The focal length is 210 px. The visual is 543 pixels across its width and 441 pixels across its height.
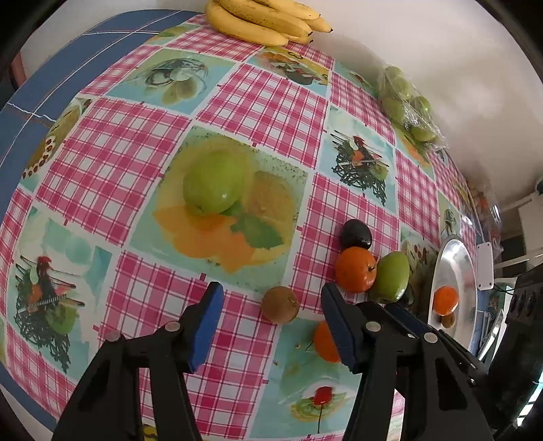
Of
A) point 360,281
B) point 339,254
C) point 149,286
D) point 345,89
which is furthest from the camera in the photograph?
point 345,89

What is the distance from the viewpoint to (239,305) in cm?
13.5

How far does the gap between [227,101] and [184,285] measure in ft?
0.564

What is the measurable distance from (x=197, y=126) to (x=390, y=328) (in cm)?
21.6

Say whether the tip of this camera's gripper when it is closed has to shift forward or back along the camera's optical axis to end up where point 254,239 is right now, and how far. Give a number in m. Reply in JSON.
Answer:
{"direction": "forward", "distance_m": 0.020}

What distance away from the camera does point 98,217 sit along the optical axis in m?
0.113

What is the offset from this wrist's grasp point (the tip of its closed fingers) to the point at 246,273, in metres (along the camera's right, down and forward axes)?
(-0.017, -0.007, 0.012)

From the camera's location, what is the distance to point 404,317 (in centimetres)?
14.0

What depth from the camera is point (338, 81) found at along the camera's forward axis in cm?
26.0

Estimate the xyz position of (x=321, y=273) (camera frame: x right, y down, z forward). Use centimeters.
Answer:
(4.1, 3.2, 16.2)

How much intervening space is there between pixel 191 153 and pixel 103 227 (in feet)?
0.293

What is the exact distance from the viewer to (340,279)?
151mm

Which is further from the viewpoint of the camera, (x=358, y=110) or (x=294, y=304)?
(x=358, y=110)

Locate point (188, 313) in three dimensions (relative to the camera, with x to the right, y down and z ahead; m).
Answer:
(-0.036, 0.035, 0.081)

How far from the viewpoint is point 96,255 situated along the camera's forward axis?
10.7 cm

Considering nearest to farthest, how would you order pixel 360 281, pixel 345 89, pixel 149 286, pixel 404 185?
1. pixel 149 286
2. pixel 360 281
3. pixel 404 185
4. pixel 345 89

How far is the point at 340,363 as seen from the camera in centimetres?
14.7

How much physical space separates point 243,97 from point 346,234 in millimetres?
169

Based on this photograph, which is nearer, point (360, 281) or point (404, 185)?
point (360, 281)

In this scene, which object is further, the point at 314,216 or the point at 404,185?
the point at 404,185

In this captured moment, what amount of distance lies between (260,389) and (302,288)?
86mm

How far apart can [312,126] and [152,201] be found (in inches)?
6.90

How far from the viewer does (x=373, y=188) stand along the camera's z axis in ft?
0.692

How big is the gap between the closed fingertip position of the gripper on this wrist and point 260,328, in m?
0.033

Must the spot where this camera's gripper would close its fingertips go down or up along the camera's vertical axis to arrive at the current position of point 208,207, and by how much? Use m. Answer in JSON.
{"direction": "up", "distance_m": 0.050}

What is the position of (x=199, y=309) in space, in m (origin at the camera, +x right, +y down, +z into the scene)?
(-0.031, 0.033, 0.084)

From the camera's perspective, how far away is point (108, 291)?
10.5 cm
